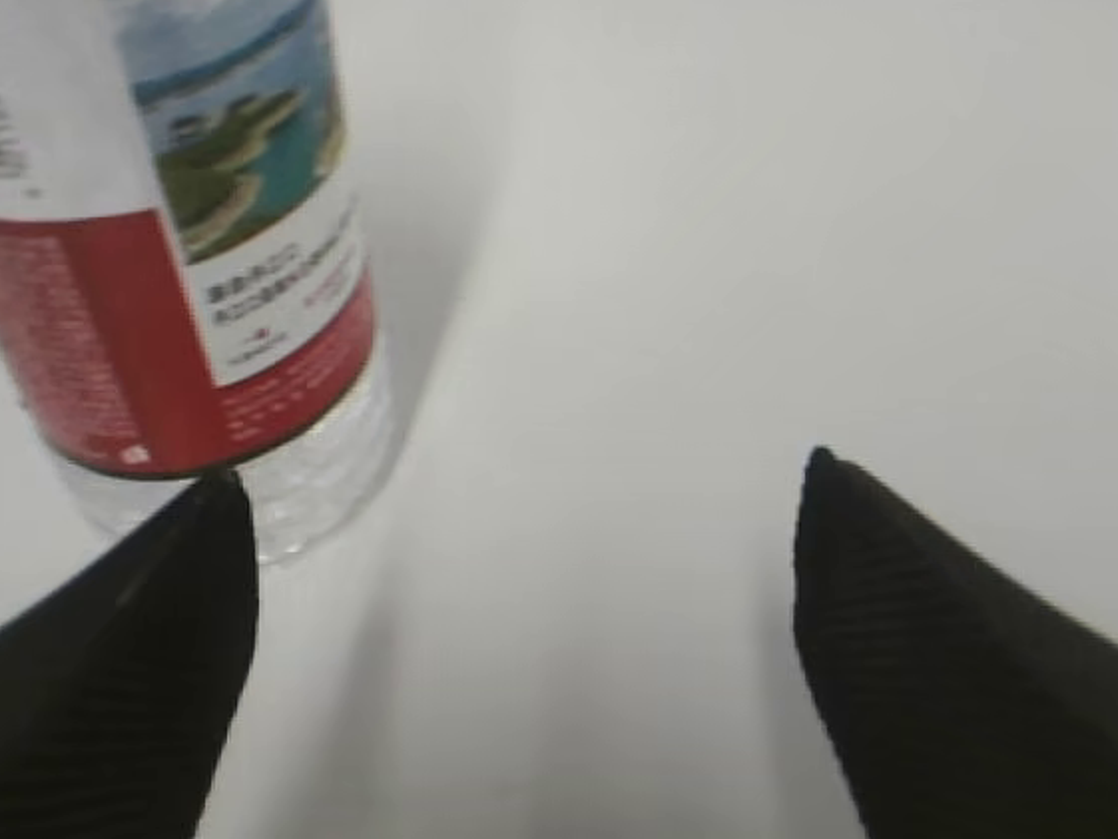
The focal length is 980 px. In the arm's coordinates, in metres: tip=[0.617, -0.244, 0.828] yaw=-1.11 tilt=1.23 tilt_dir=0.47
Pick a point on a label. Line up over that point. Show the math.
Label: at (154, 200)
Where the gripper would land: (529, 735)
Gap right in the picture ~ -0.048 m
Gap up in the picture ~ 0.035 m
Picture right, in the arm's axes = (cos(yaw), sin(yaw)) = (cos(-1.11), sin(-1.11)) = (0.445, -0.896)
Picture up, in the arm's axes = (-sin(yaw), cos(yaw)) = (0.896, 0.445)
Move = gap right * picture right + gap up * picture up = -0.048 * (0.445, -0.896) + 0.035 * (0.896, 0.445) = (0.010, 0.059) m
New position = tip + move = (0.617, -0.244) + (0.010, 0.059) = (0.627, -0.185) m
Length of the move = sqrt(0.010**2 + 0.059**2) = 0.060 m
Lined up before the move (within 0.02 m)? 0.060 >= 0.02, so no
